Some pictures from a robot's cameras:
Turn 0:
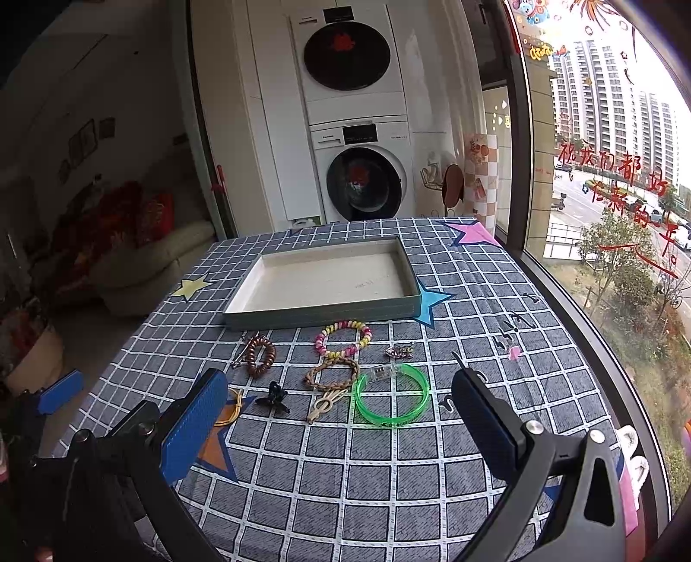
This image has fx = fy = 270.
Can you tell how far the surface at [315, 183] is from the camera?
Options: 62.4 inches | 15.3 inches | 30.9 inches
62.4 inches
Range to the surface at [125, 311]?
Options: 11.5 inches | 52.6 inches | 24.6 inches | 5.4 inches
52.6 inches
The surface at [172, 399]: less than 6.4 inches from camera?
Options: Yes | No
No
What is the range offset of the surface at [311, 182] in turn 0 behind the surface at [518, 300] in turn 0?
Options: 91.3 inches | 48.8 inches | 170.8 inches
48.8 inches
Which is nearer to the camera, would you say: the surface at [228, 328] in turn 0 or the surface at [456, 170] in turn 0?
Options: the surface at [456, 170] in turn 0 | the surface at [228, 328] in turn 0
the surface at [228, 328] in turn 0
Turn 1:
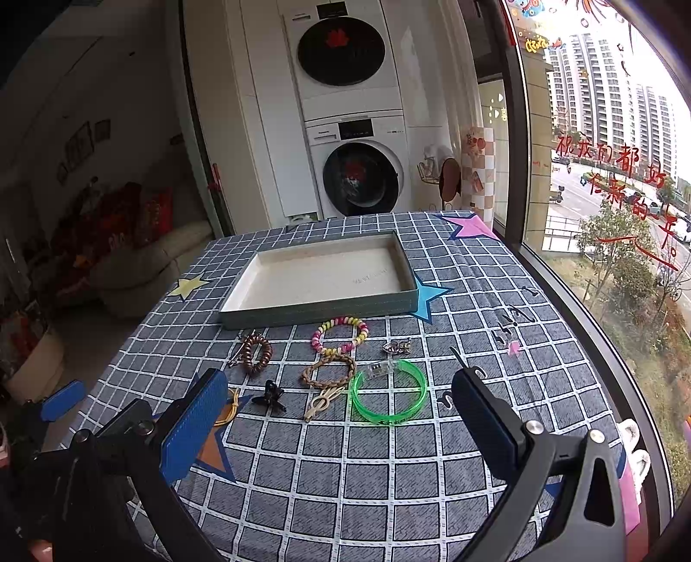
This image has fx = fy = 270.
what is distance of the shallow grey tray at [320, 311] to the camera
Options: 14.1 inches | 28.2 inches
14.1 inches
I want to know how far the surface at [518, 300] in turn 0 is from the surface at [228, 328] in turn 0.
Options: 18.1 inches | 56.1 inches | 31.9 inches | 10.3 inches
18.1 inches
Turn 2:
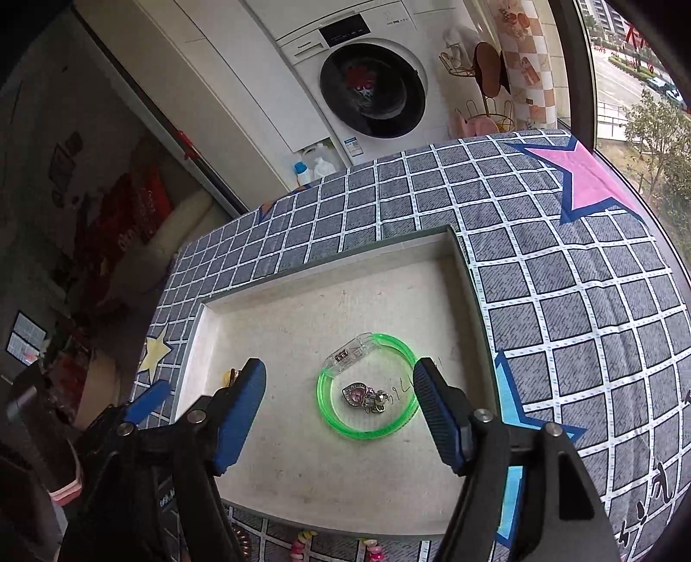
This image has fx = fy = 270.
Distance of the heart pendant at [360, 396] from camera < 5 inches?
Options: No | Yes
No
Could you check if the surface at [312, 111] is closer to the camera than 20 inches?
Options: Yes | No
No
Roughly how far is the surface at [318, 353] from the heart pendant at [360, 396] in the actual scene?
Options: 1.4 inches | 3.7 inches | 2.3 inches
2.3 inches
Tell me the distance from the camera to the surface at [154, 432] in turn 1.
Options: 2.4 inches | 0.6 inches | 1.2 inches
2.4 inches
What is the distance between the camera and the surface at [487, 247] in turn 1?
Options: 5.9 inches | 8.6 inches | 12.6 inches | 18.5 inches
18.5 inches
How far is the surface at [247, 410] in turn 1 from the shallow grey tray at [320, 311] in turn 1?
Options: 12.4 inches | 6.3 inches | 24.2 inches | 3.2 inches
6.3 inches
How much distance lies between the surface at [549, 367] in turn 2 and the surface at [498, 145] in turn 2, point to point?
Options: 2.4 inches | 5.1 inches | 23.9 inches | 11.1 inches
11.1 inches
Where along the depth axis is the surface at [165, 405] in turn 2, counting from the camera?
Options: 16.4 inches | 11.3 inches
11.3 inches
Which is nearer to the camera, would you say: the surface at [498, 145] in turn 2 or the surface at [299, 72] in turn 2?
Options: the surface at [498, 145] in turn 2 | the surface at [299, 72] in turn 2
the surface at [498, 145] in turn 2
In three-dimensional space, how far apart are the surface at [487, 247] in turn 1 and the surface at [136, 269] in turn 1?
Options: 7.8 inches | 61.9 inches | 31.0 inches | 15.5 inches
61.9 inches
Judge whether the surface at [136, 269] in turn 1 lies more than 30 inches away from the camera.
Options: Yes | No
Yes
